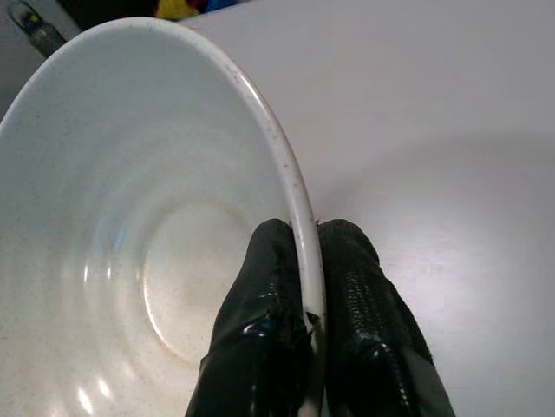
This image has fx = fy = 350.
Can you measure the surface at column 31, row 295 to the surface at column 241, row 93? 14.0 centimeters
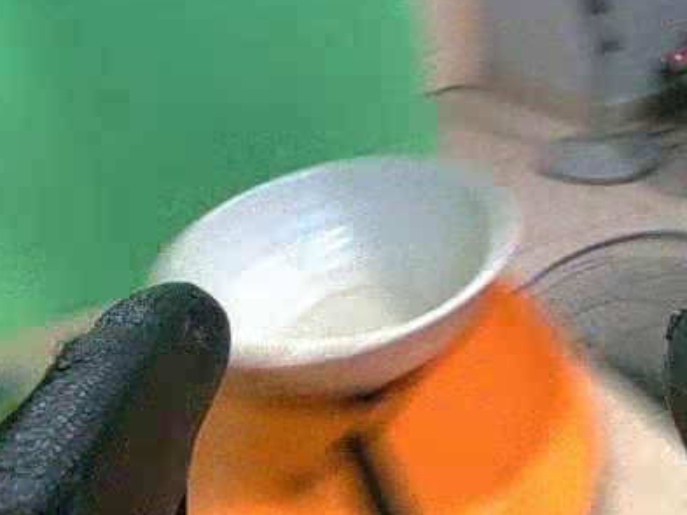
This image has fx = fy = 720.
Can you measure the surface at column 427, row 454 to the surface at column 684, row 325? 20.2 centimeters
